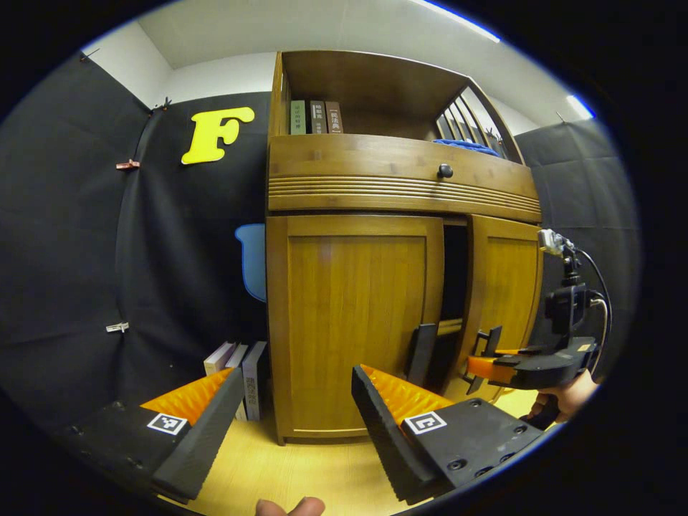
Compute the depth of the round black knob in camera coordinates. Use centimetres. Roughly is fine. 32
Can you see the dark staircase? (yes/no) no
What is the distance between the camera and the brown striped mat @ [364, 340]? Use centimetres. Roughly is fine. brown striped mat not visible
